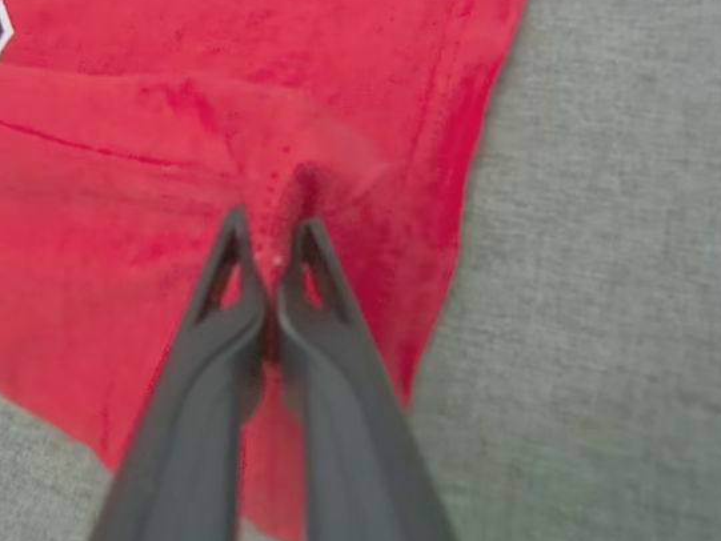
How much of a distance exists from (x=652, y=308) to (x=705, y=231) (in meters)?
0.021

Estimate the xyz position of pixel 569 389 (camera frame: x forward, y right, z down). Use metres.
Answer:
(0.142, 0.041, 0.023)

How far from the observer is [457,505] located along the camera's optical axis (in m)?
0.140

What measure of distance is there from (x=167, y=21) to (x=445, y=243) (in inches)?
3.95

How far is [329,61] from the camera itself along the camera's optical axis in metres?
0.163

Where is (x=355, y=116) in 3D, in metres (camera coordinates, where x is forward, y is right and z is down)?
(0.158, -0.002, -0.038)

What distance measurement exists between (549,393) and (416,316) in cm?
3.0

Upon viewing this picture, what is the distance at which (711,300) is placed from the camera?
0.144 metres

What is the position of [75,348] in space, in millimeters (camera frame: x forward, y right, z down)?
(147, -67, 18)

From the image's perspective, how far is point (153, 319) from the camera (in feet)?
0.459

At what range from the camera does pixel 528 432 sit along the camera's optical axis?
0.141 metres

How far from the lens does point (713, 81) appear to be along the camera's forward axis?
0.512 ft

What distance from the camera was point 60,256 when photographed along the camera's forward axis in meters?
0.147

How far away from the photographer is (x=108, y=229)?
0.143m

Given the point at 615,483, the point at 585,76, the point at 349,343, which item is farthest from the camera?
the point at 585,76

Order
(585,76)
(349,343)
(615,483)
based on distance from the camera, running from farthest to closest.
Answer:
(585,76)
(615,483)
(349,343)

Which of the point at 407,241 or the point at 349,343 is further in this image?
the point at 407,241

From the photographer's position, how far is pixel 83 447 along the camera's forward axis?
0.150 meters

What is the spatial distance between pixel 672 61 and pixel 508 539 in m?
0.112

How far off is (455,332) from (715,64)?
0.087 meters

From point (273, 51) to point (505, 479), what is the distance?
11.4cm

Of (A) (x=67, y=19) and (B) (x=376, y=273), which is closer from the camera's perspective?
(B) (x=376, y=273)

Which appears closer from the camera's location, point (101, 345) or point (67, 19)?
point (101, 345)
